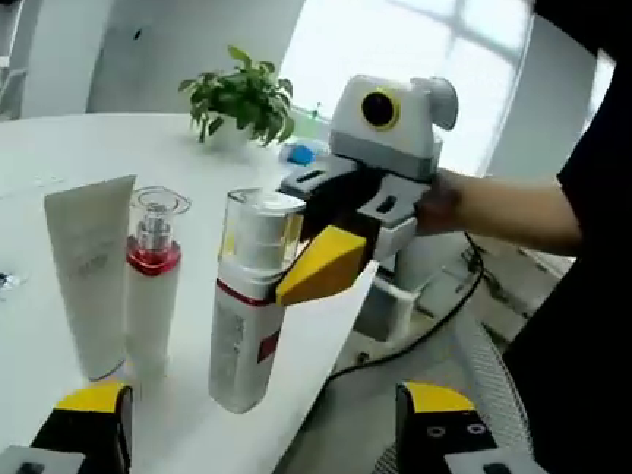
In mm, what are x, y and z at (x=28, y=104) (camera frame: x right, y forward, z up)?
(-2410, 1624, 1225)

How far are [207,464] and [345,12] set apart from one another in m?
2.717

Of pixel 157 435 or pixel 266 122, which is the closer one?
pixel 157 435

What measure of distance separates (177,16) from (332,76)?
1.715 m

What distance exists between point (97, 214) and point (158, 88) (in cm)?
317.3

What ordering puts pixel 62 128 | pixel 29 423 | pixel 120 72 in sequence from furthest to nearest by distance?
1. pixel 120 72
2. pixel 62 128
3. pixel 29 423

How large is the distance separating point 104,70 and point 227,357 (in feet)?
13.076

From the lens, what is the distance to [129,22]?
2376 millimetres

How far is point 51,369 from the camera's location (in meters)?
0.180

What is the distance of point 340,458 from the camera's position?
0.220 m

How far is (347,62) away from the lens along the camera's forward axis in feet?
7.055

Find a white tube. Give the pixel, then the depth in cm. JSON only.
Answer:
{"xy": [89, 280], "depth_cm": 13.8}

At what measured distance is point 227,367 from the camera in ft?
0.464

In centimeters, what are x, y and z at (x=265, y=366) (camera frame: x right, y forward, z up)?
(-2.4, 14.8, -6.7)

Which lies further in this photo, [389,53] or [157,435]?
[389,53]

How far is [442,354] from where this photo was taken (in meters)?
0.232

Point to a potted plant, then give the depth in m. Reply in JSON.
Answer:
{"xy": [243, 95], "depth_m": 0.847}

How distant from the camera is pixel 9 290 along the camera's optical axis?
0.210 m

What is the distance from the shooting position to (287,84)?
1.050 meters
